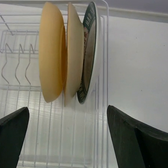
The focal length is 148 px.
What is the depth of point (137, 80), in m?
0.398
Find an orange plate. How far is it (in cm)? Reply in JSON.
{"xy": [52, 56], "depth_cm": 21.4}
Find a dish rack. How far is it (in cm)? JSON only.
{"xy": [9, 97], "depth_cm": 40.8}
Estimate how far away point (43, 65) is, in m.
0.214
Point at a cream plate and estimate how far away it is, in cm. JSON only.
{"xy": [74, 56], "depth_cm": 21.1}
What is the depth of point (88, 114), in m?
0.388
